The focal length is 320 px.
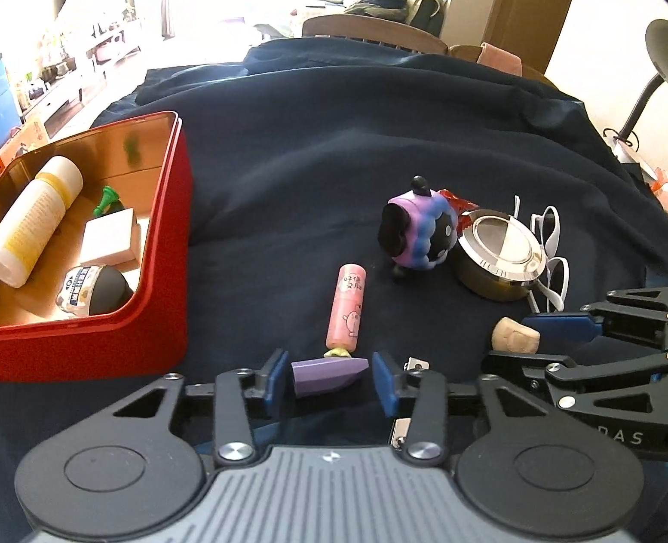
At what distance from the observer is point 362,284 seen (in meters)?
0.19

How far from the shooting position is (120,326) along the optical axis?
110mm

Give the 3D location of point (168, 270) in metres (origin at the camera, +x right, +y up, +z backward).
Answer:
(-0.086, 0.001, -0.152)

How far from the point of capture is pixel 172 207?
0.562 feet

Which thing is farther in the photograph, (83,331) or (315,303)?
(315,303)

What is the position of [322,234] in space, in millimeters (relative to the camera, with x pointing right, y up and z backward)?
(-8, 26, -227)

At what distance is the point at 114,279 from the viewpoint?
162 millimetres

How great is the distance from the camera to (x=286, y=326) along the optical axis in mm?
183

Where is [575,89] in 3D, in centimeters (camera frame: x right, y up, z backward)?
(86.3, 65.7, -76.2)

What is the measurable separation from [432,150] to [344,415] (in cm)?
24.0

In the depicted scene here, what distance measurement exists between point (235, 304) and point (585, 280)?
293mm

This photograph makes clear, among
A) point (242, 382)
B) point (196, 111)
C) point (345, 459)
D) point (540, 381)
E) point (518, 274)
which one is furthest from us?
point (196, 111)

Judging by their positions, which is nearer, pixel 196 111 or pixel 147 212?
pixel 147 212

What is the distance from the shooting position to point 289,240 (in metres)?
0.22

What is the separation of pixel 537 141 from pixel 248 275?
41.6 centimetres

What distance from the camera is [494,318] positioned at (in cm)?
20.0

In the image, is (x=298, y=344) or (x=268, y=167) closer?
(x=298, y=344)

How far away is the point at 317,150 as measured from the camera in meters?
0.26

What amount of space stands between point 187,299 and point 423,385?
0.15 metres

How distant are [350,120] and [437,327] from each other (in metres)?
0.23

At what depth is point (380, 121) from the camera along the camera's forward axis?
1.037 feet

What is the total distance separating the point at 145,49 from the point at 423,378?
477.1 centimetres

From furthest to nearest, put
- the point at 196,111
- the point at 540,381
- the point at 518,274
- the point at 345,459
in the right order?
the point at 196,111 → the point at 518,274 → the point at 540,381 → the point at 345,459
